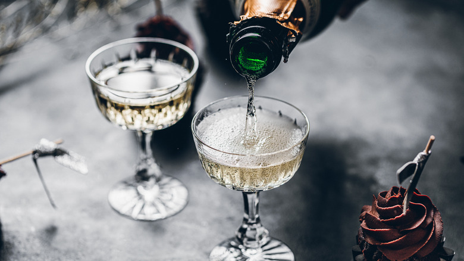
Which one is closer up, the cupcake decoration pick seen at (x=414, y=171) or the champagne coupe glass seen at (x=144, y=109)? Answer: the cupcake decoration pick
How far apart, point to point, are the champagne coupe glass seen at (x=144, y=109) and the bottle neck seen at (x=256, y=46)? A rough figure will do. Answer: 11 centimeters
Depth order question: does the point at (x=327, y=146) come after the point at (x=238, y=107) going away from the camera? (yes/no) Answer: yes
Which one is deeper in the image, the glass foot seen at (x=148, y=198) or the bottle neck seen at (x=256, y=46)? Answer: the glass foot
Tell me the distance between the cupcake decoration pick seen at (x=414, y=171) and the glass foot seen at (x=148, y=198). A rough figure will do. Answer: 22 centimeters
